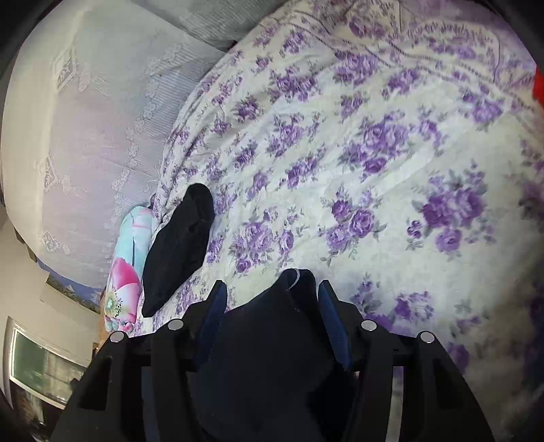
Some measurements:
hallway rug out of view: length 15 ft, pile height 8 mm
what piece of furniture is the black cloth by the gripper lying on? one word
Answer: Bed
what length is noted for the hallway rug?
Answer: 15 ft
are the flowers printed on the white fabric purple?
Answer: Yes, the printed flowers are purple.
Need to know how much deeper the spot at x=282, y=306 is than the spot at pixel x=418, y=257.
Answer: 1.6 in.
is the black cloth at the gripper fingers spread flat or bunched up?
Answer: Bunched up
